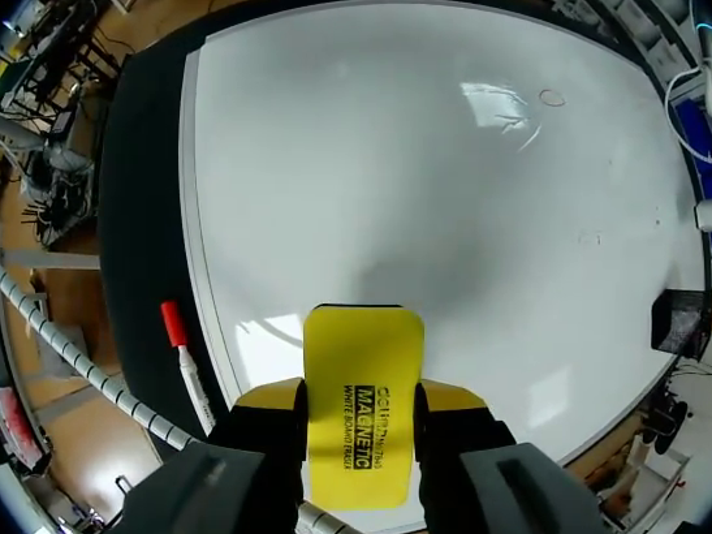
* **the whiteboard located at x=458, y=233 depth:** 0.196 metres.
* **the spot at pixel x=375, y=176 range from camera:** 0.196 metres.
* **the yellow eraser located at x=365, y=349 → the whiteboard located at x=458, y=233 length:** 0.133 metres.
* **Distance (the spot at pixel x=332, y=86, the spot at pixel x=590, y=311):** 0.324 metres.
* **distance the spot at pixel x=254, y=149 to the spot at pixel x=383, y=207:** 0.114 metres.
